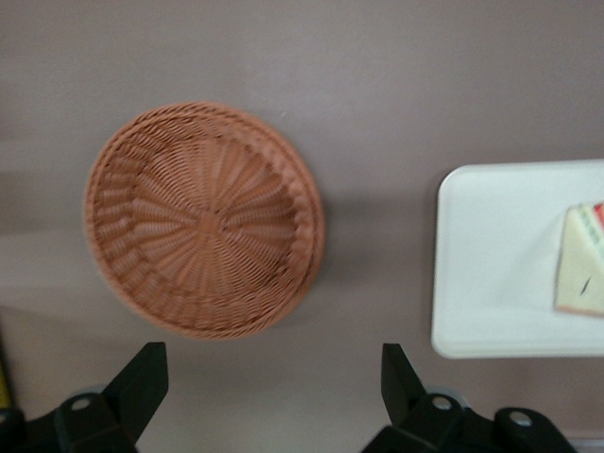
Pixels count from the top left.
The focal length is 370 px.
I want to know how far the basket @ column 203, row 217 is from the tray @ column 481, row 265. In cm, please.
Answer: Looks like 37 centimeters.
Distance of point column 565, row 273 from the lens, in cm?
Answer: Approximately 48 centimeters.
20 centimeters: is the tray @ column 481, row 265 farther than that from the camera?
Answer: Yes
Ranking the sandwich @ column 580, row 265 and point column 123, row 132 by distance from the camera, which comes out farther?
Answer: I think the sandwich @ column 580, row 265.
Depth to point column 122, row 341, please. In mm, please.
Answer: 547 millimeters, roughly.
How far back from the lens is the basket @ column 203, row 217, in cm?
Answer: Close to 48 centimeters.
